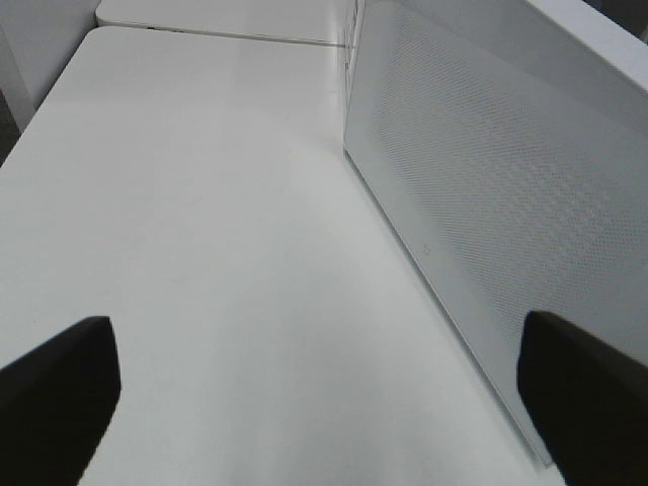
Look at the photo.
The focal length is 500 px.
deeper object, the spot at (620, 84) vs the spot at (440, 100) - The spot at (440, 100)
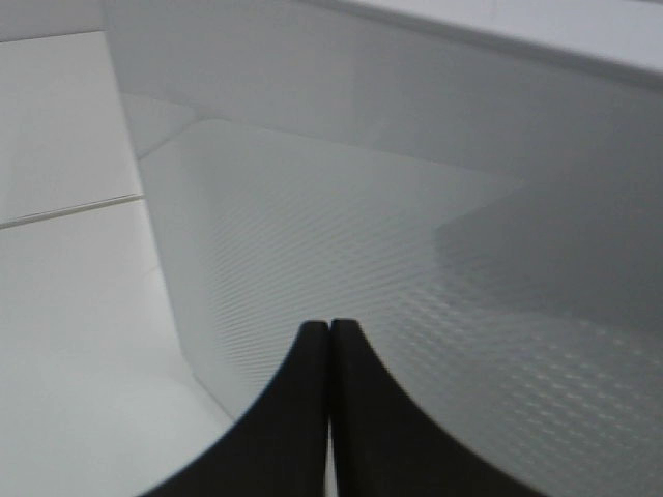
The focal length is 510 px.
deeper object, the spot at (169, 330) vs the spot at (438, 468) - The spot at (169, 330)
